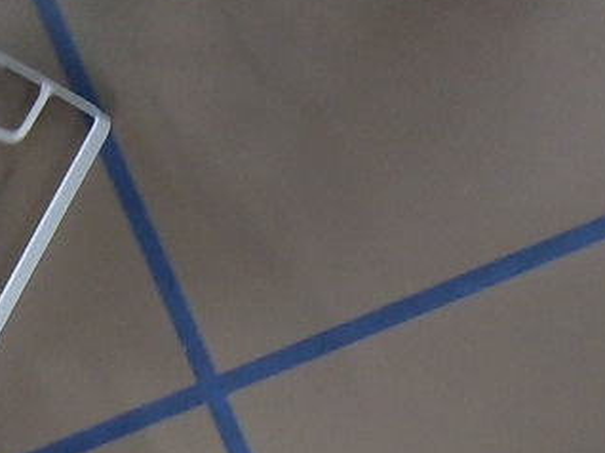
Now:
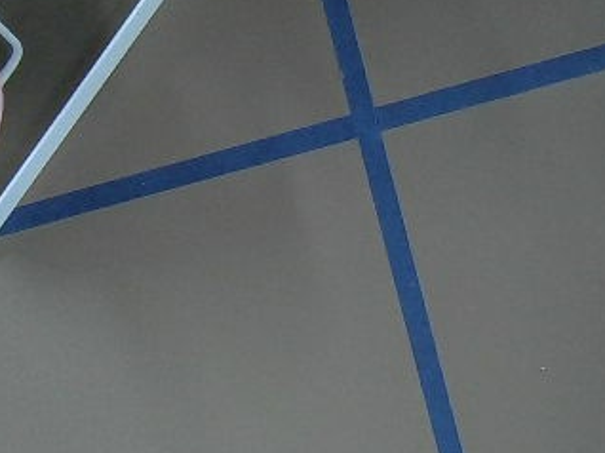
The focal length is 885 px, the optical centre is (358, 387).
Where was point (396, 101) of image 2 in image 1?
[237, 366]
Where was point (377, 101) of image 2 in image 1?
[219, 369]
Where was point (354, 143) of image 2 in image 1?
[204, 408]
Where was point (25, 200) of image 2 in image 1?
out of view
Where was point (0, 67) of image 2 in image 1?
out of view
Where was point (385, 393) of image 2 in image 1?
out of view
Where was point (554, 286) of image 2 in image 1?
out of view
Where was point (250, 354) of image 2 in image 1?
out of view
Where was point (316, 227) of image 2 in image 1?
out of view
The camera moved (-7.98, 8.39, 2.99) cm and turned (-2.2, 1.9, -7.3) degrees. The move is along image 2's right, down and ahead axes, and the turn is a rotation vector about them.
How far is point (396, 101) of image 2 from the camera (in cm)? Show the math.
Same point in image 1: (237, 366)
Lens distortion: small
With the camera's turn undone = (237, 366) rotated by (2.2, -1.9, 7.3) degrees = (213, 315)
Disparity in y = 315 - 101 = 214 px
Pixels from centre = 315 - 387 = -72 px
Depth = (focal length * move down - pixels from centre * move ahead) / disparity = (885 * 8.39 - (-72) * 2.99) / 214 = (7425.15 - (-215.28)) / 214 = 7640.43 / 214 = 35.7 cm
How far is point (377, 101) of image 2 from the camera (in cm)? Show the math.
Same point in image 1: (219, 369)
Lens distortion: small
With the camera's turn undone = (219, 369) rotated by (2.2, -1.9, 7.3) degrees = (194, 315)
Disparity in y = 315 - 101 = 214 px
Pixels from centre = 315 - 387 = -72 px
Depth = (focal length * move down - pixels from centre * move ahead) / disparity = (885 * 8.39 - (-72) * 2.99) / 214 = (7425.15 - (-215.28)) / 214 = 7640.43 / 214 = 35.7 cm
